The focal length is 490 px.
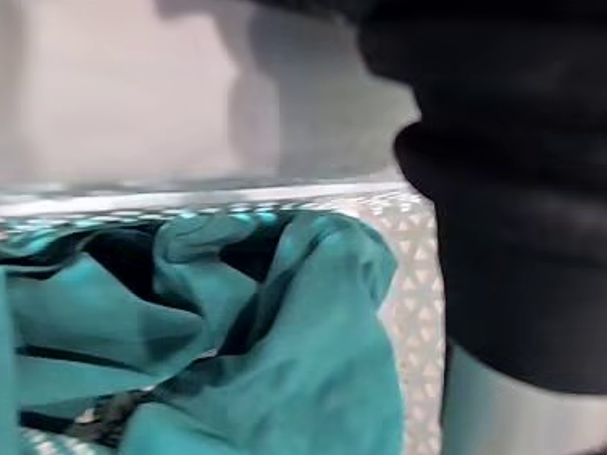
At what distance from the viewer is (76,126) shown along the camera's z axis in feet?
0.25

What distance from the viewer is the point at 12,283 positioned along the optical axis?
0.12 meters

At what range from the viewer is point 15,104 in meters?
0.07

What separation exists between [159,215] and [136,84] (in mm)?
56

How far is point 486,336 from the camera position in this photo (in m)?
0.07

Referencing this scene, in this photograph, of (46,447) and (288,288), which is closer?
(46,447)

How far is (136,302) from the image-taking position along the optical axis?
128 millimetres

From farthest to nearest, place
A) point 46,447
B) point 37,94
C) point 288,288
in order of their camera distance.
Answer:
point 288,288 > point 46,447 > point 37,94

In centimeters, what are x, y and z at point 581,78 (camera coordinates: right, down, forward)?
(2.8, -1.5, 4.8)

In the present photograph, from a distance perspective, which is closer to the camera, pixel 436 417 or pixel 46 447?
pixel 46 447

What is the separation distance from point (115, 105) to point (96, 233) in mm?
63

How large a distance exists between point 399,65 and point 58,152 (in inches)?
2.07

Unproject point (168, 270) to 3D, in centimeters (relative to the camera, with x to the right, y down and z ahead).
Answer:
(-3.7, 1.2, 13.8)

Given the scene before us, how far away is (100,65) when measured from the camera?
70 mm

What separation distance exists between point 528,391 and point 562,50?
0.05m

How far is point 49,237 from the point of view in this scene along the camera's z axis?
12.7 centimetres

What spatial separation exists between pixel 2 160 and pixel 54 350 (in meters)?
0.06

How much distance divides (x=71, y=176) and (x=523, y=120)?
6.8 centimetres

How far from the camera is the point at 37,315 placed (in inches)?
4.66

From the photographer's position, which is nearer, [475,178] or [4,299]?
[475,178]

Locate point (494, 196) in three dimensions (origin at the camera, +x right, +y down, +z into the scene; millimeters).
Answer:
(23, -4, 57)

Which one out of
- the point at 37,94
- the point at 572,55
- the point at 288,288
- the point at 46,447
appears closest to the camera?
the point at 572,55

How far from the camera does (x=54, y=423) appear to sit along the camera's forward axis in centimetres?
12.0
